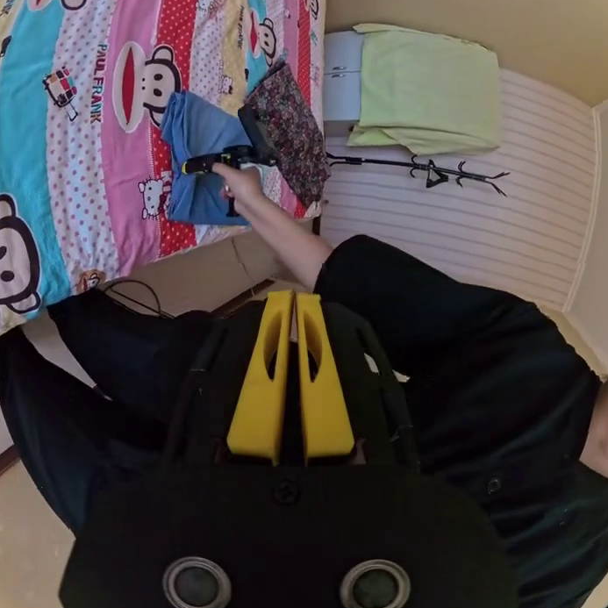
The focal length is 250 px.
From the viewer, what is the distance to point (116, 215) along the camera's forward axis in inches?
15.53

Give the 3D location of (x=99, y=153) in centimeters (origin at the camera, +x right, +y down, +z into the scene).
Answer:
(-39.6, -29.1, 32.3)

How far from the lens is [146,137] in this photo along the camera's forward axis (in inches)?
15.75

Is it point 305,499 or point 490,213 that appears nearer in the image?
point 305,499

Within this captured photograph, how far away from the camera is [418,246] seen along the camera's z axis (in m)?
2.479

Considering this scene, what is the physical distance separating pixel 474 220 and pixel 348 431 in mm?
2750

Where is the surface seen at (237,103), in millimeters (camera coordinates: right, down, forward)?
(-204, -619, 598)

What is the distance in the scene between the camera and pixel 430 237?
2366 millimetres

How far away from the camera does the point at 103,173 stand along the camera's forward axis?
13.51 inches

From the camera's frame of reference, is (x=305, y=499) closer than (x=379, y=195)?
Yes

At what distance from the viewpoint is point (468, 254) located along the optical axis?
7.370 feet

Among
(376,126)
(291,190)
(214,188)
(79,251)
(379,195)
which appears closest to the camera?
(79,251)

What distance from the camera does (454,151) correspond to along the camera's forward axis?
1701 mm

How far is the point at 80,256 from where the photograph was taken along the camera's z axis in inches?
13.67

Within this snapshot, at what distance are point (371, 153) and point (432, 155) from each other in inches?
23.66

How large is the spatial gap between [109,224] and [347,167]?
253.2 cm

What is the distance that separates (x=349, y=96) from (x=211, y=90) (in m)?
1.739

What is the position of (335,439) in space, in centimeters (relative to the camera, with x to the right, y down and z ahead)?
(0.9, 3.8, 6.4)

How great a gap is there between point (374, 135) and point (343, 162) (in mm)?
470

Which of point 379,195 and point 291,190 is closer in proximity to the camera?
point 291,190

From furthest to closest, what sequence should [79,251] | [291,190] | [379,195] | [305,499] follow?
[379,195]
[291,190]
[79,251]
[305,499]

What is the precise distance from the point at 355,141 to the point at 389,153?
1.137 feet

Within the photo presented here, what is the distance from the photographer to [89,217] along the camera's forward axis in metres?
0.344
